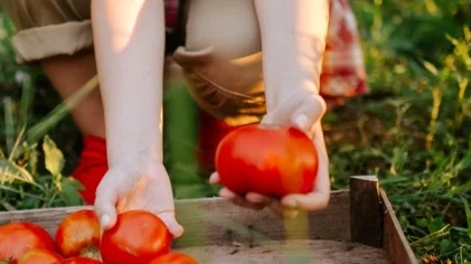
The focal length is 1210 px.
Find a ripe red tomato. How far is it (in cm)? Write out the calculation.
Position in the image: (266, 161)
Endpoints: (215, 158), (318, 163)
Size in pixels = √((318 − 215)² + (163 − 158)²) = 103 px
Real size ≈ 9.6 cm
Distance from the camera = focal length × real size / size in pixels = 1210 × 9.6 / 103 = 112.8 cm
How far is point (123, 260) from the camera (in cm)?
118.9
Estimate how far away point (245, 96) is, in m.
1.471
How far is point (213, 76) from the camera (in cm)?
143.6
